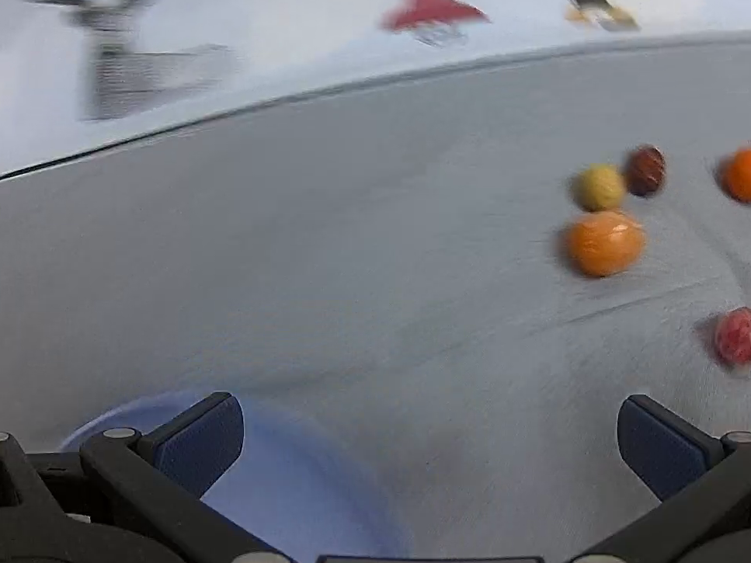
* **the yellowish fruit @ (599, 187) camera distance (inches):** 13
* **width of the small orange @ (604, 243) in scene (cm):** 4
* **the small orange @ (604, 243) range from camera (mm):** 294
